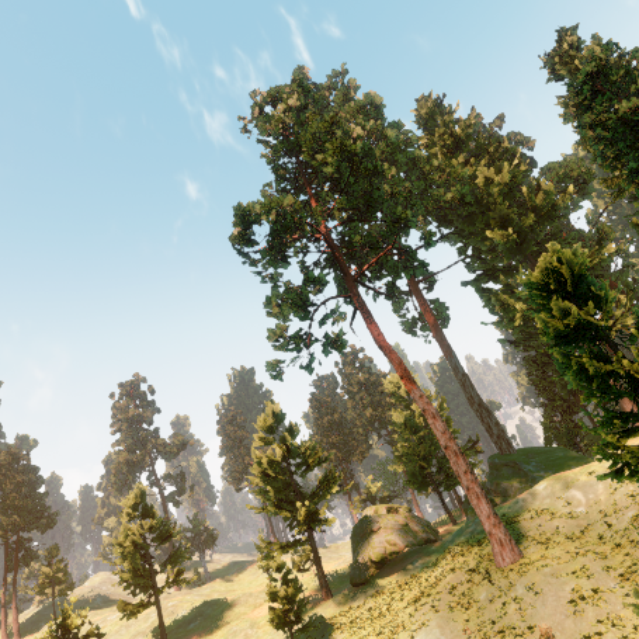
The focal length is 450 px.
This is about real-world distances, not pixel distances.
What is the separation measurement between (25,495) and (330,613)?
52037mm

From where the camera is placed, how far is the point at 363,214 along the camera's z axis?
4274 centimetres

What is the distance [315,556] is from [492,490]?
17.5 meters

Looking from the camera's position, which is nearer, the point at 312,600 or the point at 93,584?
the point at 312,600

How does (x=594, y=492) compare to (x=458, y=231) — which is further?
(x=458, y=231)

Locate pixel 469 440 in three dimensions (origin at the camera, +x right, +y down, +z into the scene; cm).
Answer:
(1848, 1477, 5597)

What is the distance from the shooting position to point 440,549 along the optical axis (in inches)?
1443

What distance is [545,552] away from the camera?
2789 centimetres

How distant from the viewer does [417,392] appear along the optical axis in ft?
107

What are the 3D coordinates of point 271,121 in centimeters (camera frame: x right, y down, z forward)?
(-461, -1908, 4266)

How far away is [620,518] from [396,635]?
15282 mm

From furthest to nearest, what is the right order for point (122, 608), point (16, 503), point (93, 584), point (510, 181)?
point (93, 584) → point (16, 503) → point (510, 181) → point (122, 608)

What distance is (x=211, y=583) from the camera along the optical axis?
65057 millimetres

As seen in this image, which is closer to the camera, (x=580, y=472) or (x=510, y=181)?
(x=580, y=472)

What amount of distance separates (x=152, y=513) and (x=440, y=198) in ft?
145

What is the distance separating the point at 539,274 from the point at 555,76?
52.0 metres

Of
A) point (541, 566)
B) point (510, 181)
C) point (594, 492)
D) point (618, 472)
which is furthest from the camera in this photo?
point (510, 181)

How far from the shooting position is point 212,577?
7578 centimetres

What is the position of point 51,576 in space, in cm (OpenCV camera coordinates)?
(-3526, 3362, 5936)

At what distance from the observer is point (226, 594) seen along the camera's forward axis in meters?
57.8

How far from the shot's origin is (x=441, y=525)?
184ft

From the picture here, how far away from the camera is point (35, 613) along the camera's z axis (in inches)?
2549

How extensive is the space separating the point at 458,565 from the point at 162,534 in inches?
1100
